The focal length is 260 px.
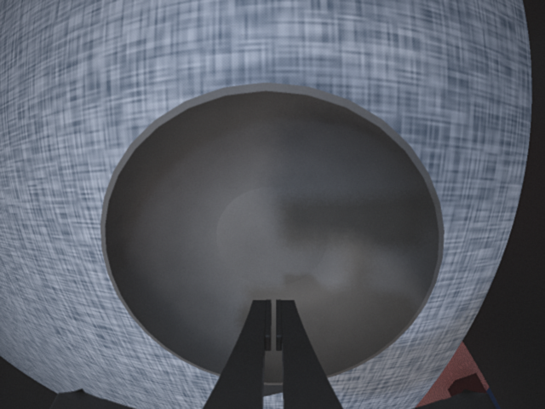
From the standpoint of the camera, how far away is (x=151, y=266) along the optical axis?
0.457 feet

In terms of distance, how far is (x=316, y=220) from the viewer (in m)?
0.15

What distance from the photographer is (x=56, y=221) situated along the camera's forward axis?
0.536 feet

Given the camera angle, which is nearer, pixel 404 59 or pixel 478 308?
pixel 404 59

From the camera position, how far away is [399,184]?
0.11m

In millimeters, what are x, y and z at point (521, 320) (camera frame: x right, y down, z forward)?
(520, 242, 315)

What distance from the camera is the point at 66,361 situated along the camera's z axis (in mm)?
251

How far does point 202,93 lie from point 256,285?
0.12 m

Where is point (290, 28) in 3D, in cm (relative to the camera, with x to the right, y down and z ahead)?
(1.0, -9.4, 11.5)

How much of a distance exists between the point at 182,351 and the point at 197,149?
4.80 inches

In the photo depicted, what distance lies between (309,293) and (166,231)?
0.10 meters

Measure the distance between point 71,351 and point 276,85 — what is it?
0.40 metres

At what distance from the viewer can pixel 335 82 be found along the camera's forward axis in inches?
4.91

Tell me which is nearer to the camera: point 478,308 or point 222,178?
point 222,178

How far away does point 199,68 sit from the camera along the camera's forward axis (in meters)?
0.12

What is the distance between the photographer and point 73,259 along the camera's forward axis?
175 mm

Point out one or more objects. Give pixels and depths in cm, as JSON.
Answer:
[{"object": "bowl", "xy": [272, 226], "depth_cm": 15.0}]
